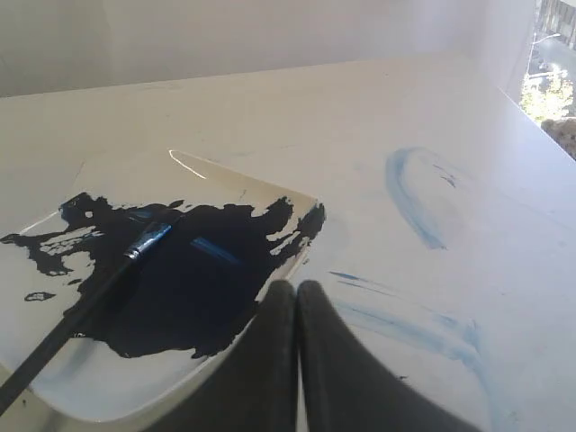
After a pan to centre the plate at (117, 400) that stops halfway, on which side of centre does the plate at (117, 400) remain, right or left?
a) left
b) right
a
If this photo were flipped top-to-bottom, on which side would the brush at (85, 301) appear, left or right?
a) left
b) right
a
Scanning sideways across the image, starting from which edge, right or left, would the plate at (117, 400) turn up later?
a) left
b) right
b
